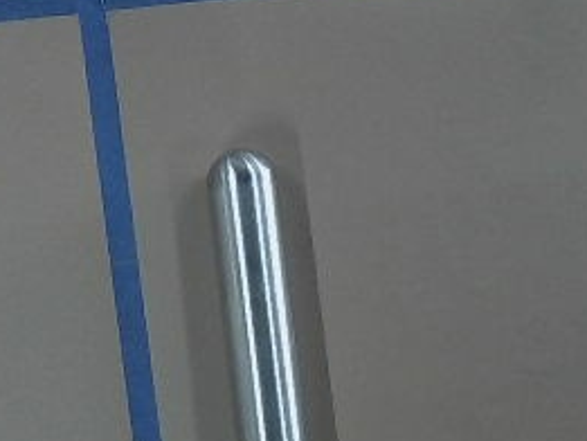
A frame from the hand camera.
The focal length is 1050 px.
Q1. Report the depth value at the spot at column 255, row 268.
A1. About 36.1 centimeters from the camera.

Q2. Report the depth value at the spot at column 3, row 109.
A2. About 35.9 centimeters from the camera.

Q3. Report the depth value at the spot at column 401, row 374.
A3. About 37.9 centimeters from the camera.

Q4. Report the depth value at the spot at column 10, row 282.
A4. About 36.1 centimeters from the camera.

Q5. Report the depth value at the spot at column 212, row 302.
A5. About 37.0 centimeters from the camera.

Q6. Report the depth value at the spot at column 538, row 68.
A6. About 38.2 centimeters from the camera.

